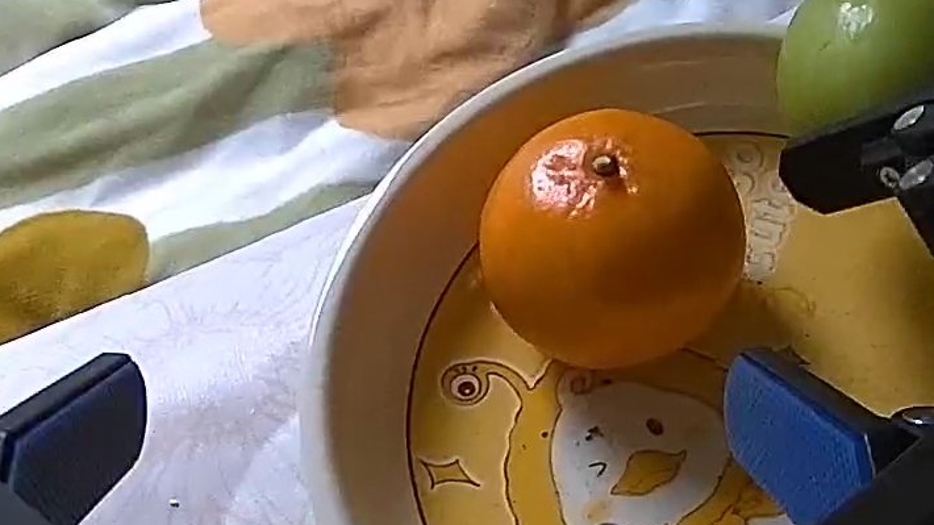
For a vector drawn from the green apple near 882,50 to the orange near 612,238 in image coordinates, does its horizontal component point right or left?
Left
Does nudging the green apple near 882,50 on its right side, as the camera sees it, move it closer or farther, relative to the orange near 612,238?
Closer
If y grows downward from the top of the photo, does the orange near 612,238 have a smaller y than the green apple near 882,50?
No
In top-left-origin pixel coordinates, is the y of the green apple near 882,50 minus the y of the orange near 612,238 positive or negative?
Negative
